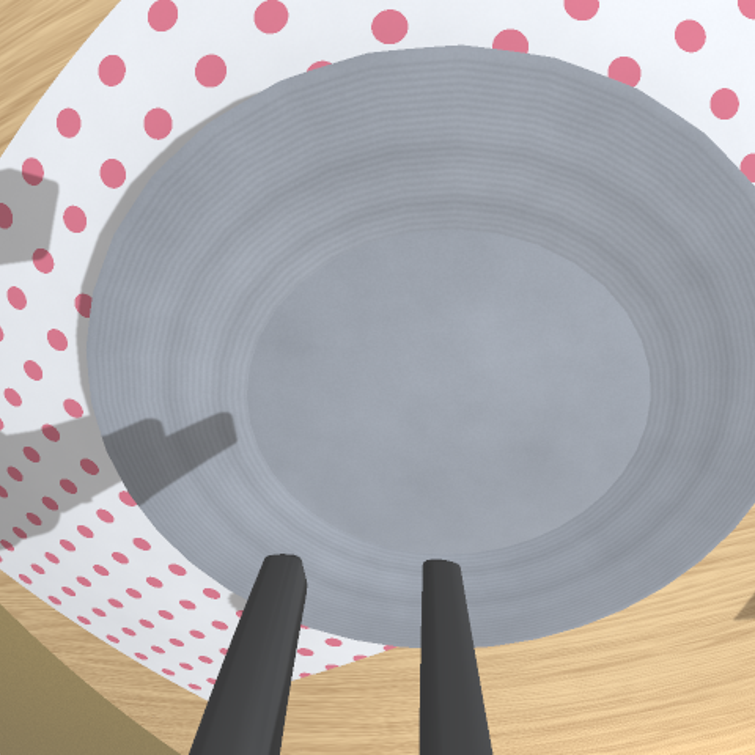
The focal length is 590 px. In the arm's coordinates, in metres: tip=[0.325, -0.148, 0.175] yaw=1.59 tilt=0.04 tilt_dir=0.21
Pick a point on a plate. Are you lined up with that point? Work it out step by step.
Plate: at (449, 342)
Where the gripper would land: (389, 348)
Gap right in the image ≈ 0.018 m
Gap up in the image ≈ 0.003 m
Image right, in the arm's axes = (cos(yaw), sin(yaw)) = (cos(1.59), sin(1.59)) = (-0.019, 1.000)
Image up, in the arm's axes = (-sin(yaw), cos(yaw)) = (-1.000, -0.019)
Move = gap right · image right + gap up · image up = 0.018 · (-0.019, 1.000) + 0.003 · (-1.000, -0.019) = (-0.003, 0.018) m
Goal = tip + move = (0.325, -0.148) + (-0.003, 0.018) = (0.322, -0.130) m
Distance to move = √((-0.003)² + 0.018²) = 0.018 m
Lined up (within 0.02 m)? 0.018 < 0.02, so yes
